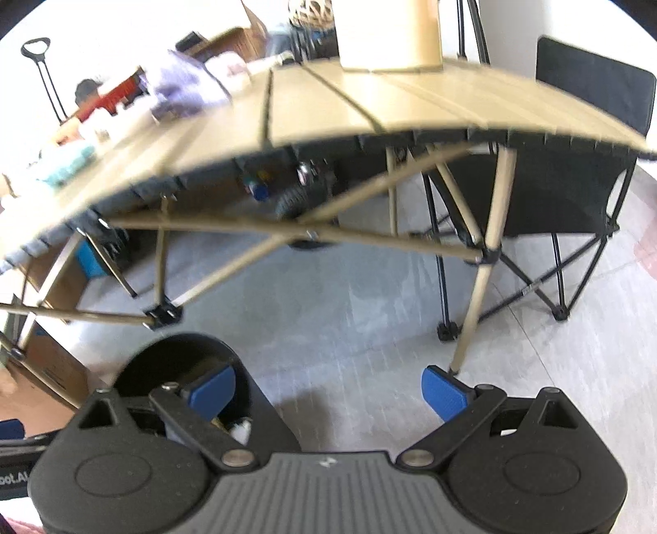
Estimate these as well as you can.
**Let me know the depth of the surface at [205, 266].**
Approximately 87.4 centimetres.

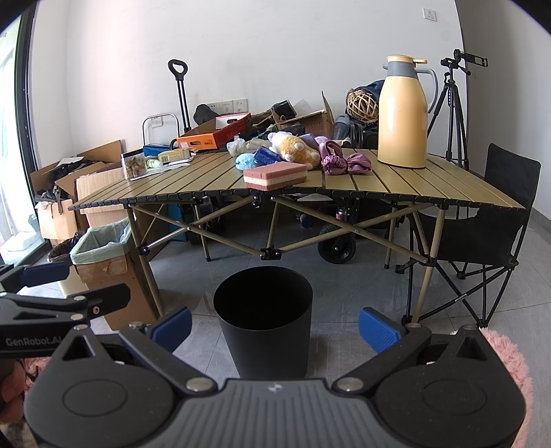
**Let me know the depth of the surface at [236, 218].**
Approximately 161.9 centimetres.

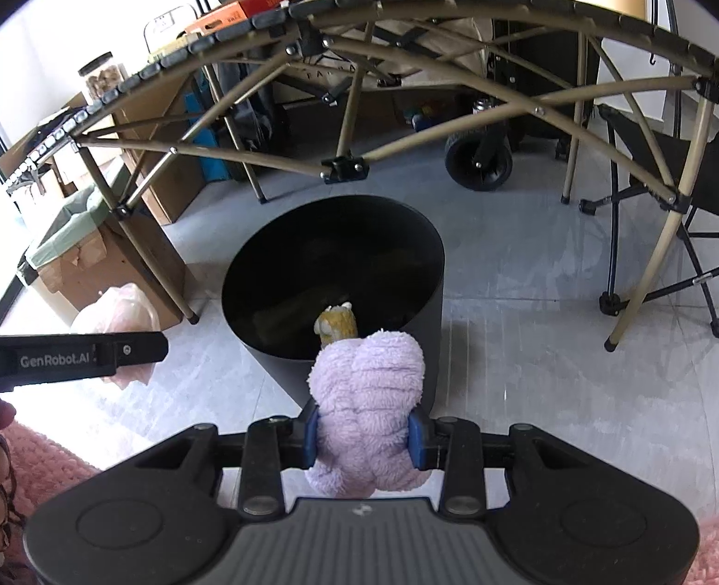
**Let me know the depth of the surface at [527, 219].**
Approximately 71.4 centimetres.

